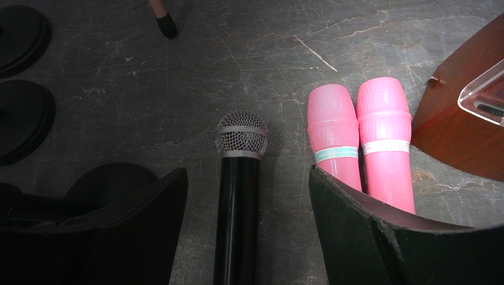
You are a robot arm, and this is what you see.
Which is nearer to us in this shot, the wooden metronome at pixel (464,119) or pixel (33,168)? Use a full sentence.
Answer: In this photo, of the wooden metronome at pixel (464,119) and pixel (33,168), the one closer to the camera is the wooden metronome at pixel (464,119).
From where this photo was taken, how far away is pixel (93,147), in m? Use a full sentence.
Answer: Pixel (93,147) appears at a camera distance of 0.286 meters.
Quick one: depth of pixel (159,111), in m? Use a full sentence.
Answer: From the viewpoint of this photo, pixel (159,111) is 0.291 meters away.
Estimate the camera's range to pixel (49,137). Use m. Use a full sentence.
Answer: From the look of it, pixel (49,137) is 0.298 meters from the camera.
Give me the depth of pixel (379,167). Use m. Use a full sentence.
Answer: Pixel (379,167) appears at a camera distance of 0.207 meters.
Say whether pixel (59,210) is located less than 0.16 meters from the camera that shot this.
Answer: No.
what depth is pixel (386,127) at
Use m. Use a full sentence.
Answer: The z-distance from the camera to pixel (386,127) is 0.208 meters.
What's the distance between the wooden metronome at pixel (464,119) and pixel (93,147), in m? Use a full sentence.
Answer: The straight-line distance between the wooden metronome at pixel (464,119) and pixel (93,147) is 0.349 meters.
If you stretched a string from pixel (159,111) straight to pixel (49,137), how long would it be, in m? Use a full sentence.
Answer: distance from pixel (159,111) to pixel (49,137) is roughly 0.134 meters
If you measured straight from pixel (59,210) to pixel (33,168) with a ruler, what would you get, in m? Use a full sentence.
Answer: The Euclidean distance from pixel (59,210) to pixel (33,168) measures 0.135 meters.
